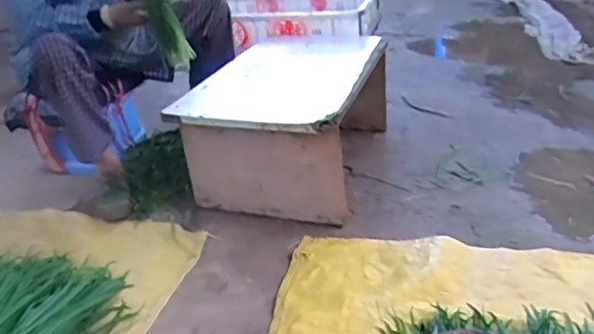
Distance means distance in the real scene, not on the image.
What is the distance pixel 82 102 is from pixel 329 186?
0.594 m

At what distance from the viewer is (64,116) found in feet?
4.323

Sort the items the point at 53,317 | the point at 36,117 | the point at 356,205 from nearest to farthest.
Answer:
1. the point at 53,317
2. the point at 356,205
3. the point at 36,117

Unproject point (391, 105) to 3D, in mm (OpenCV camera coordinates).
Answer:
(332, -215, 1989)

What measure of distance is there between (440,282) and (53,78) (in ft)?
3.029

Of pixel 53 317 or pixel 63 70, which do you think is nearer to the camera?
pixel 53 317

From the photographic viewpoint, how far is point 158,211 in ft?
4.539

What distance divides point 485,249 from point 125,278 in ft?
2.505

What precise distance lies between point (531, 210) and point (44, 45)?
119.3 cm

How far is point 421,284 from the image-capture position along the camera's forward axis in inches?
43.73

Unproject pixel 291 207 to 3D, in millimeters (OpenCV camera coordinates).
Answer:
(-12, 94, 1324)

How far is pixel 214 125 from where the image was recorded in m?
1.193

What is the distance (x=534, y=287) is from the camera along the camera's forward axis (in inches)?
44.13

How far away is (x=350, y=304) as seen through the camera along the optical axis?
1069 millimetres

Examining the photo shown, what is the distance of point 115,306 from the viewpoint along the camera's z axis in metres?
1.082

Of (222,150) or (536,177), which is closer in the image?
(222,150)

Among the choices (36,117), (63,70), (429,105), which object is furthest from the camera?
(429,105)

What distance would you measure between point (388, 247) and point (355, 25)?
697 millimetres

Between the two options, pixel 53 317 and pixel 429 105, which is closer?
pixel 53 317

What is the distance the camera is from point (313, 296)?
42.37 inches

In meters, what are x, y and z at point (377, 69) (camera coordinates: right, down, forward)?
(0.220, -0.267, 1.551)

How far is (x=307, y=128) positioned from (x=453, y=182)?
590 millimetres

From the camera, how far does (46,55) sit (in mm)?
1222
